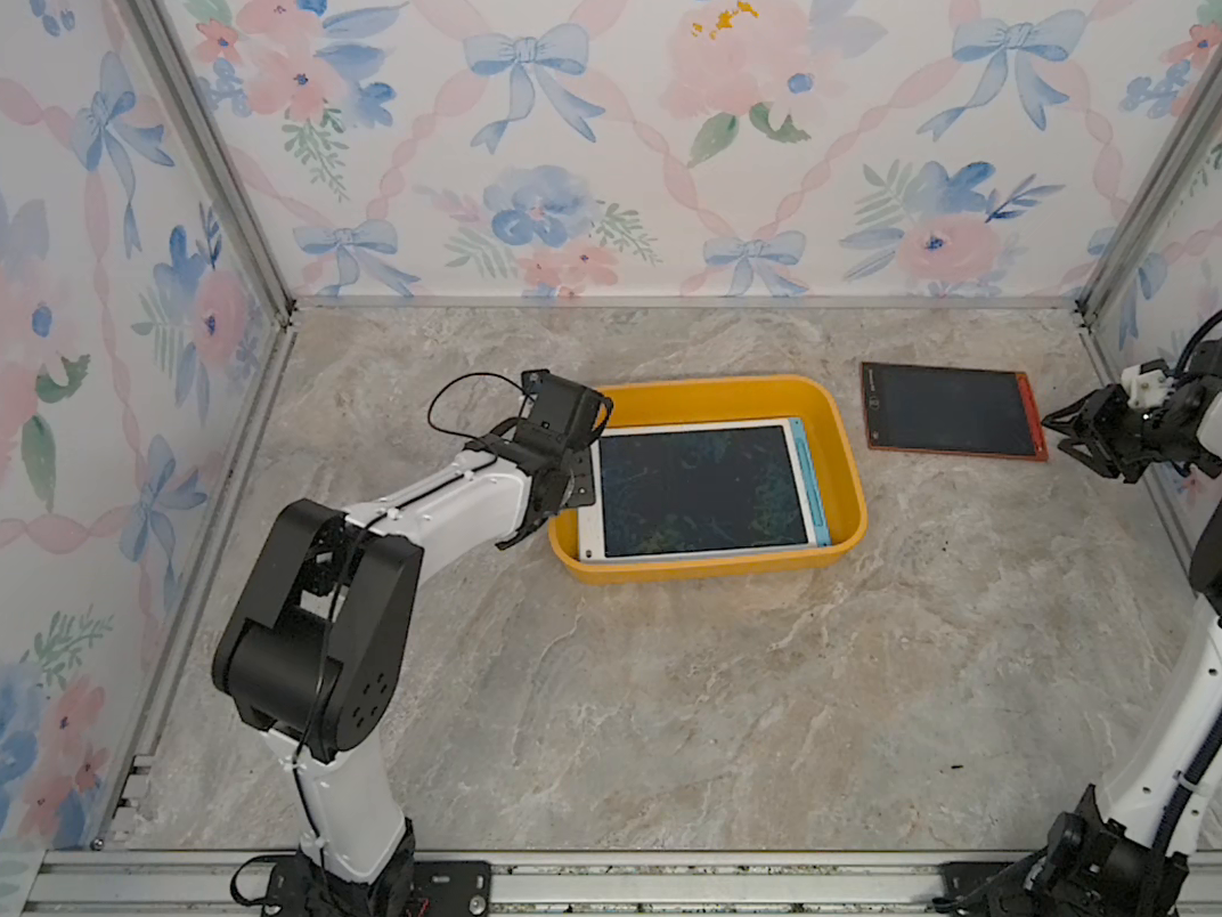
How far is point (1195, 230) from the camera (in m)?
1.05
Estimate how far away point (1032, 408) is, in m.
1.11
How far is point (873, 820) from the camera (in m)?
0.81
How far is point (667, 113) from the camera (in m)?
1.03
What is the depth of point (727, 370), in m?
1.16
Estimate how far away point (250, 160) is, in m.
1.08
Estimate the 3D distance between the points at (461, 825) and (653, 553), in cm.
32.9
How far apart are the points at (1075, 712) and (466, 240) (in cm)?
92.6
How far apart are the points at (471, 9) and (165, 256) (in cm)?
45.5
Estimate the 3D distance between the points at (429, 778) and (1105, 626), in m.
0.73
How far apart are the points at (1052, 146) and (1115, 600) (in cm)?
55.3
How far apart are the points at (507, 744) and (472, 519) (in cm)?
34.9
